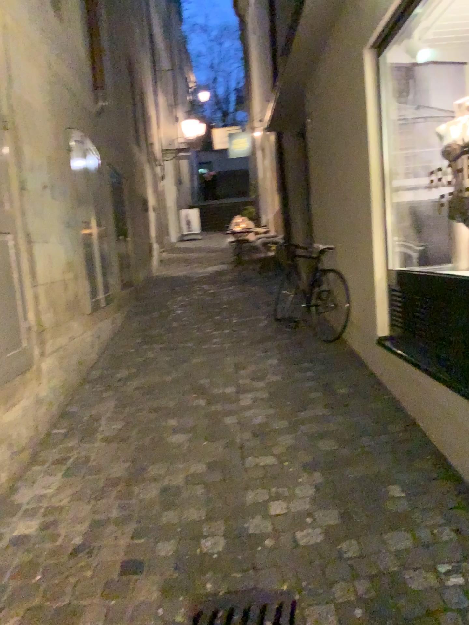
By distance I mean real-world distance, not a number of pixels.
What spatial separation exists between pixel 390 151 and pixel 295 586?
2711 millimetres

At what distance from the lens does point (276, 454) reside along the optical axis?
9.06 feet

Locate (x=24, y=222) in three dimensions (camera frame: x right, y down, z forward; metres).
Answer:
(-1.25, -0.50, 3.09)

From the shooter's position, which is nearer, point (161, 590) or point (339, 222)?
point (161, 590)

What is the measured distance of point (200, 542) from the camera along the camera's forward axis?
2100mm

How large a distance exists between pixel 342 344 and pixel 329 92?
2117 mm

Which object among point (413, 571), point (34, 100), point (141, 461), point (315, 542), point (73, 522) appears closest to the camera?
point (413, 571)

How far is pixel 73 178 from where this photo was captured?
4484 mm

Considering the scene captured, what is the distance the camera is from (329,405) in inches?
130

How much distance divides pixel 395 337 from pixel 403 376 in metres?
0.28

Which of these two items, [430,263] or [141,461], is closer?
[141,461]

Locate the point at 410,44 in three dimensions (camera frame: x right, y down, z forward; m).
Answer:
(1.05, -1.55, 3.07)

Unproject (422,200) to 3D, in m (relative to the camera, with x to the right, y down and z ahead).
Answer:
(1.28, -0.71, 3.49)

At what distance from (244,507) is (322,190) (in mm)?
3278

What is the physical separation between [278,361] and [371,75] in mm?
2213

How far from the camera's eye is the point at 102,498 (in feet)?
7.98

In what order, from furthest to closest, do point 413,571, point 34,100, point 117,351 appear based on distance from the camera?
point 117,351, point 34,100, point 413,571

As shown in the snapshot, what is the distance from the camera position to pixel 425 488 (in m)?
2.29

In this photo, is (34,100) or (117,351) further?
(117,351)

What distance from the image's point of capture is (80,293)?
4492 mm

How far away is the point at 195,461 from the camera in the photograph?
2.75 m

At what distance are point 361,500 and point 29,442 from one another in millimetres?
1828

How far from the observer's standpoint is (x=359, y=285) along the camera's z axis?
392cm
